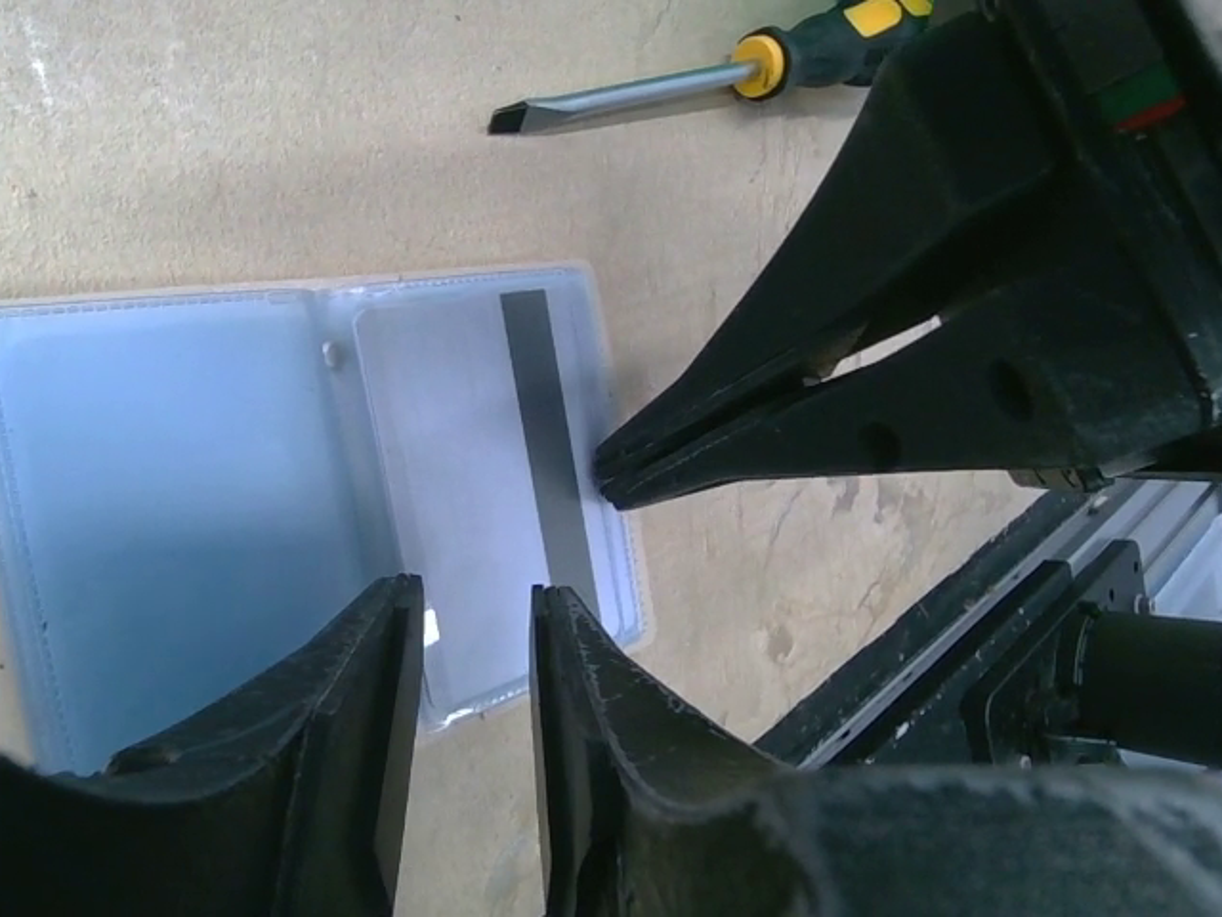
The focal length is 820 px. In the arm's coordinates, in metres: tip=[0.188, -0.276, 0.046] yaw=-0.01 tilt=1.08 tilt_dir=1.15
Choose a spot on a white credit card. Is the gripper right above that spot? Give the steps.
White credit card: pixel (451, 438)
Spot straight below the gripper: (376, 590)
Gap right in the picture ≈ 0.012 m
Gap up in the picture ≈ 0.032 m
Picture right, in the arm's axes = (cos(yaw), sin(yaw)) = (cos(-0.01), sin(-0.01)) = (1.000, -0.010)
Picture up, in the arm's axes = (-sin(yaw), cos(yaw)) = (0.010, 1.000)
Move = gap right × picture right + gap up × picture up = 0.012 × (1.000, -0.010) + 0.032 × (0.010, 1.000) = (0.012, 0.032) m
Target = tip + move = (0.188, -0.276) + (0.012, 0.032) = (0.200, -0.244) m
Distance to move = √(0.012² + 0.032²) = 0.034 m
Lined up (within 0.02 m)? 0.034 ≥ 0.02, so no
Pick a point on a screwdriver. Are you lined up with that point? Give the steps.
Screwdriver: pixel (652, 86)
Spot straight below the gripper: (376, 590)
Gap right in the picture ≈ 0.073 m
Gap up in the picture ≈ 0.134 m
Picture right, in the arm's axes = (cos(yaw), sin(yaw)) = (cos(-0.01), sin(-0.01)) = (1.000, -0.010)
Picture up, in the arm's axes = (-sin(yaw), cos(yaw)) = (0.010, 1.000)
Move = gap right × picture right + gap up × picture up = 0.073 × (1.000, -0.010) + 0.134 × (0.010, 1.000) = (0.074, 0.133) m
Target = tip + move = (0.188, -0.276) + (0.074, 0.133) = (0.262, -0.143) m
Distance to move = √(0.074² + 0.133²) = 0.152 m
Lined up (within 0.02 m)? 0.152 ≥ 0.02, so no
